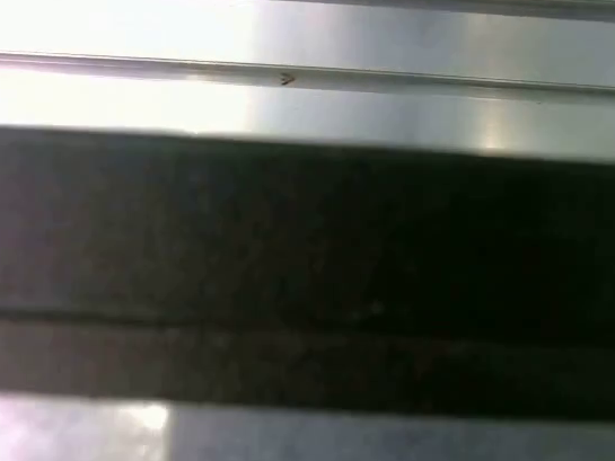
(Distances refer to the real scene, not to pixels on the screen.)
* **Euclidean distance the spot at pixel (139, 1) to the spot at pixel (516, 25):** 16.9 cm
* **the spot at pixel (516, 25) camera distance:** 19.8 cm
* **the spot at pixel (411, 16) range from camera:** 19.9 cm
* **the spot at pixel (445, 37) distance from lens:** 19.8 cm
* **distance camera to the spot at pixel (139, 1):** 20.0 cm
* **distance from camera to the spot at pixel (122, 2):** 20.1 cm
